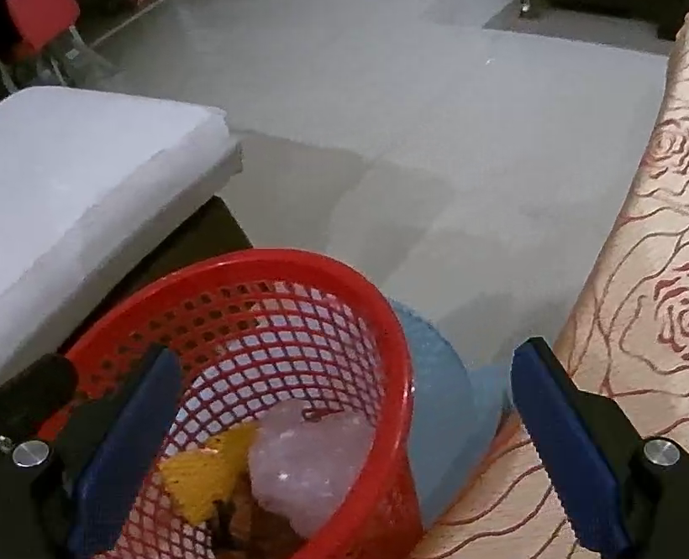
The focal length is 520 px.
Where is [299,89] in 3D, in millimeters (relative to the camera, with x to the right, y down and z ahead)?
(-133, -552, 1439)

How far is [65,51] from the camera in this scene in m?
2.25

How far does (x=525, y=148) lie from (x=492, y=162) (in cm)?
7.7

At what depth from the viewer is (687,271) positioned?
0.827 feet

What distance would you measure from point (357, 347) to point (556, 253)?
2.041ft

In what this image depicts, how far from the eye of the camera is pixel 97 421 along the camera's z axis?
89 millimetres

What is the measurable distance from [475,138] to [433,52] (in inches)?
17.69

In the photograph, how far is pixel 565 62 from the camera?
1119 mm

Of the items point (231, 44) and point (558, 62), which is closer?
point (558, 62)

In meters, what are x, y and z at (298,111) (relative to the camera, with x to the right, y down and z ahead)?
(-0.126, -0.455, 1.355)

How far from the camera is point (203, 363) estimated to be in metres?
0.33

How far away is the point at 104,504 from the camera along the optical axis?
0.08 metres

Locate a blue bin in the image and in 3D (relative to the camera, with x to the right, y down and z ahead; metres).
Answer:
(444, 405), at (0.075, 0.096, 0.378)

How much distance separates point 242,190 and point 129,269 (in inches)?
27.72

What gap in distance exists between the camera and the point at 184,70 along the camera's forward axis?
74.93 inches

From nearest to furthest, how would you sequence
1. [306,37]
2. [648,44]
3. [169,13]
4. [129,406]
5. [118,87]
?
[129,406] < [648,44] < [306,37] < [118,87] < [169,13]

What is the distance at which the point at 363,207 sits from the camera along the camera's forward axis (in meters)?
1.01

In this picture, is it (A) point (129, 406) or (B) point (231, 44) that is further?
(B) point (231, 44)
